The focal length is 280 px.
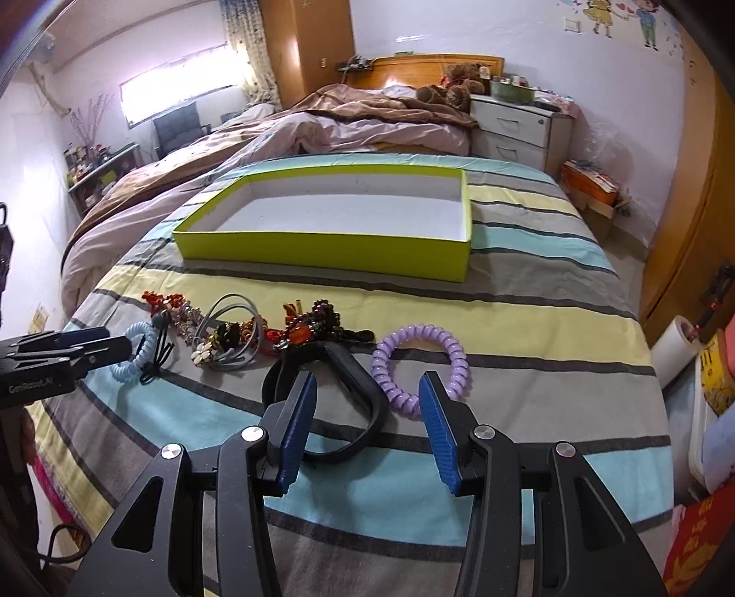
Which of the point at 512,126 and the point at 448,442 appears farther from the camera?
the point at 512,126

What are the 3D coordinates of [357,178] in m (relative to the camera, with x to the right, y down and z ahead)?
(-0.009, -0.150, 0.304)

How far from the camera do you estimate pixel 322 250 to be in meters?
0.20

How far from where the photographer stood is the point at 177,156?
1.22 meters

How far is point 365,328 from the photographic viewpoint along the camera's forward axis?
6.78 inches

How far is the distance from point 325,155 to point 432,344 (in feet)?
1.31

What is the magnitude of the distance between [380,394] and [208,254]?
0.21 meters

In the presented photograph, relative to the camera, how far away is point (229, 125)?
6.574ft

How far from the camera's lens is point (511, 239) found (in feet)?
0.73

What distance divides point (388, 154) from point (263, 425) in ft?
1.44

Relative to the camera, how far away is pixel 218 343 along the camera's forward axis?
165mm

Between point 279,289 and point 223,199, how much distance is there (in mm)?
191

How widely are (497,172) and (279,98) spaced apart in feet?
9.37

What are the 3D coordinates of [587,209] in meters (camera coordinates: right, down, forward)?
(1.070, -0.475, 0.984)

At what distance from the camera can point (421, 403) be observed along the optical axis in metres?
0.11

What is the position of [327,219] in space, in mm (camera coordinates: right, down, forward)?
(-37, -88, 268)

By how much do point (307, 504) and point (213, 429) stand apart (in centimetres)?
6.8

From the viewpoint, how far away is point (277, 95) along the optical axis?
7.037 feet

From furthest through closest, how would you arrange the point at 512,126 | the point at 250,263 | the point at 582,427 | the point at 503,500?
1. the point at 512,126
2. the point at 250,263
3. the point at 582,427
4. the point at 503,500

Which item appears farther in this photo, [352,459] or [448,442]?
[352,459]

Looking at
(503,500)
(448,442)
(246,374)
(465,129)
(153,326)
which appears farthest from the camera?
(465,129)

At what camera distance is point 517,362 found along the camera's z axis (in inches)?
5.60

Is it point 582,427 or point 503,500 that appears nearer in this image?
point 503,500
